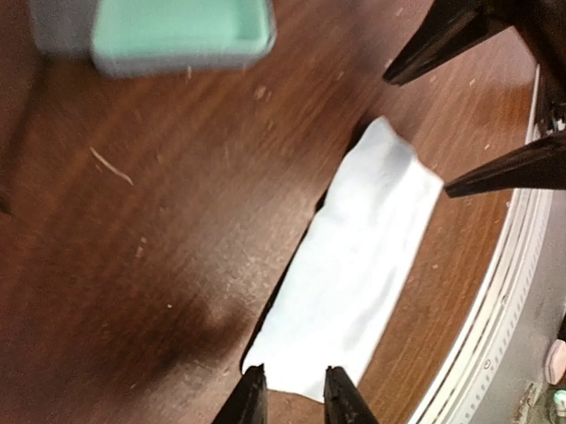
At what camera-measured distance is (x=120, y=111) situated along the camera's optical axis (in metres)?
0.09

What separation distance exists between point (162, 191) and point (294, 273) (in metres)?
0.06

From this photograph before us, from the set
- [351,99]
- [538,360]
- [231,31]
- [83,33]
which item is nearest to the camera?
[83,33]

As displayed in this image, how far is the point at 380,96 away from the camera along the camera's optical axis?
0.493ft

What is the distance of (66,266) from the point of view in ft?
0.28

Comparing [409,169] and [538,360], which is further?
[538,360]

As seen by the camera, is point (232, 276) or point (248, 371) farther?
point (232, 276)

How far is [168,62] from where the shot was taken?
0.09 m

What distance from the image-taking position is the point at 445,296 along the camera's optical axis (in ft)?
0.61

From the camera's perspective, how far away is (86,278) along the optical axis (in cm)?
8.9

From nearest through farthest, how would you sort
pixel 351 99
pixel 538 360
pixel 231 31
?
1. pixel 231 31
2. pixel 351 99
3. pixel 538 360

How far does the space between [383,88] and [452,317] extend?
166 millimetres

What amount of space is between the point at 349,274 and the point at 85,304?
11.4cm

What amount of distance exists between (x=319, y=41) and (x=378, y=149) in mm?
62

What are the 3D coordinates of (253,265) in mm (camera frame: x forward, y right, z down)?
(119, -12, 21)

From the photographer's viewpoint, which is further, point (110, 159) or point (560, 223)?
point (560, 223)

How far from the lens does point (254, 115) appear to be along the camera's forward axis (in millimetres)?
118

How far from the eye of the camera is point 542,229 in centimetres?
29.6

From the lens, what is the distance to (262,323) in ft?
0.40

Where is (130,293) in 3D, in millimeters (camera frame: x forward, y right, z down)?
(97, -54, 29)

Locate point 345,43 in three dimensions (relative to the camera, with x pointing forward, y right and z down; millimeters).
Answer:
(139, 31, -87)

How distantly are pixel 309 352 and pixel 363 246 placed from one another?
57 millimetres

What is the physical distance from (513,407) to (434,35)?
0.53 metres
